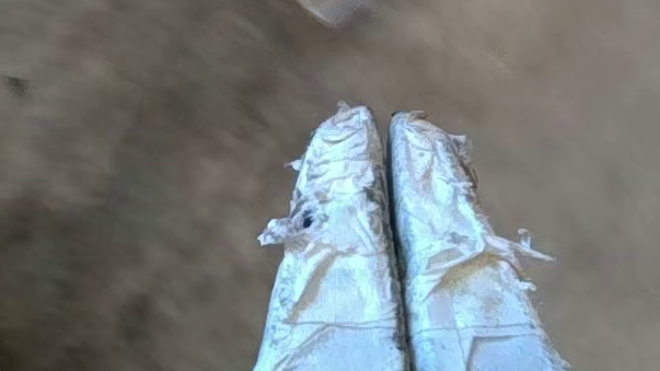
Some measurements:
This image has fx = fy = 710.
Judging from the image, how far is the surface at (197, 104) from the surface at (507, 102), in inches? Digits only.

10.1

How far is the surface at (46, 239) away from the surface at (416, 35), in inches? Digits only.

13.7

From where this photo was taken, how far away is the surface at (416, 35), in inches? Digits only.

22.9

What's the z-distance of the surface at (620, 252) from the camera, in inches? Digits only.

23.2

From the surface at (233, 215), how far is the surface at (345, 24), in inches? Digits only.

7.2

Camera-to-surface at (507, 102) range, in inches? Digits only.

23.1

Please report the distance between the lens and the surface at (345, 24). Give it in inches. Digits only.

22.9

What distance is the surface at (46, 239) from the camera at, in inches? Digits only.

22.6

